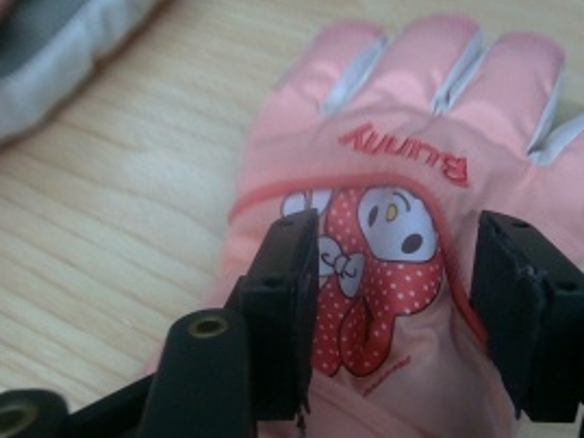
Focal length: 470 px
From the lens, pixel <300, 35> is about 0.18m away.
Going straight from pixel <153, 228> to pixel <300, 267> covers 0.08m.
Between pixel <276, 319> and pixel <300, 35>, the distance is 0.14m.
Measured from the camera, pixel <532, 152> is 0.13m away.
